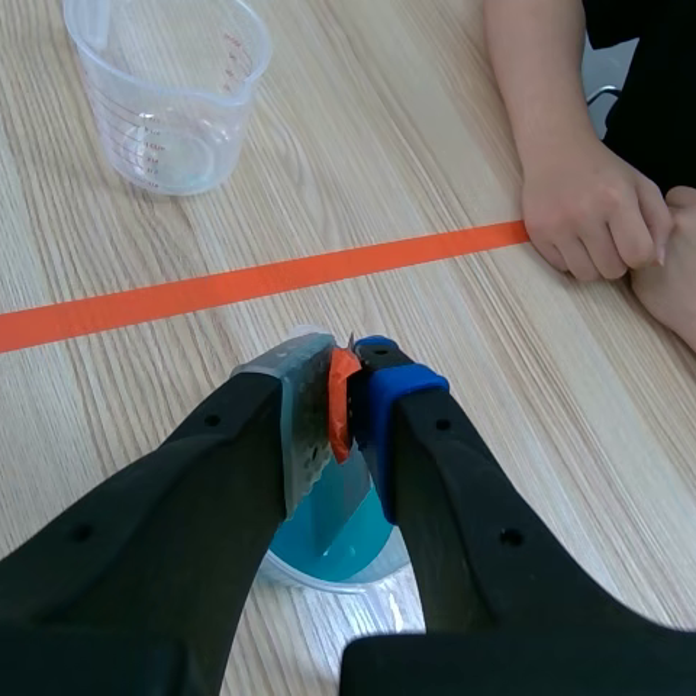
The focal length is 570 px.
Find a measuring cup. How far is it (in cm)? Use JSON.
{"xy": [173, 68], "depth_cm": 32.8}
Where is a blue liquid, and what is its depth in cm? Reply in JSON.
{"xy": [363, 537], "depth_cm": 25.4}
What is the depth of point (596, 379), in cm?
39.4
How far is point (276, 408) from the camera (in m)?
0.100
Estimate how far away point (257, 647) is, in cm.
24.5
